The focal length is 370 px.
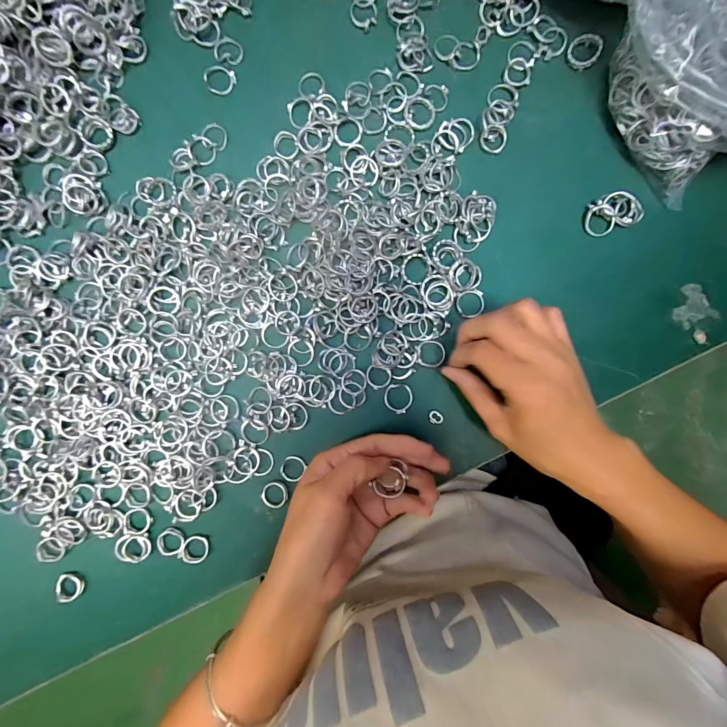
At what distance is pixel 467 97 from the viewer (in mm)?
290

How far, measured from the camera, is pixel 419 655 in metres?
0.187

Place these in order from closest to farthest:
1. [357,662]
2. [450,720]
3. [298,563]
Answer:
[450,720]
[357,662]
[298,563]

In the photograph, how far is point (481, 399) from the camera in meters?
0.251

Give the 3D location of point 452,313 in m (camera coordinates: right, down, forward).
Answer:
(0.069, -0.038, 0.287)

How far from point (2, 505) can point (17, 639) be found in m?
0.113

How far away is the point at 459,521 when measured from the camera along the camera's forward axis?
12.48 inches

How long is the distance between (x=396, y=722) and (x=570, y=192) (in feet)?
1.149

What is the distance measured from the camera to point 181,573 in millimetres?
293

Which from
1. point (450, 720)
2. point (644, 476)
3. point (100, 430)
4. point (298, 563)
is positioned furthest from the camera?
point (100, 430)

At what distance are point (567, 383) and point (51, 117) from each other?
1.377 feet

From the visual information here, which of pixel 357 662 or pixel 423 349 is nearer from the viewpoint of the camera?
pixel 357 662

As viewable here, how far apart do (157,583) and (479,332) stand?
1.025 ft

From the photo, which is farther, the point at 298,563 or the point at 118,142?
the point at 118,142

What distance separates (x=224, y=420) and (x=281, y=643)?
6.05 inches

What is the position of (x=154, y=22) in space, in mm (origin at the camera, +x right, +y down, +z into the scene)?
(-164, -269, 293)

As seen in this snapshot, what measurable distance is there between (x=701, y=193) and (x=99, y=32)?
0.477 m

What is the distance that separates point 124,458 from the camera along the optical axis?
0.292 m

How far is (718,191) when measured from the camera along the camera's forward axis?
282 mm

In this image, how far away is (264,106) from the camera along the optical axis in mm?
296

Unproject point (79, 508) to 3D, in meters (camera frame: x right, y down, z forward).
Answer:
(-0.222, 0.113, 0.291)

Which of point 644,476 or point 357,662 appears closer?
point 357,662

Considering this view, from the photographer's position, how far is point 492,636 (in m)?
0.182
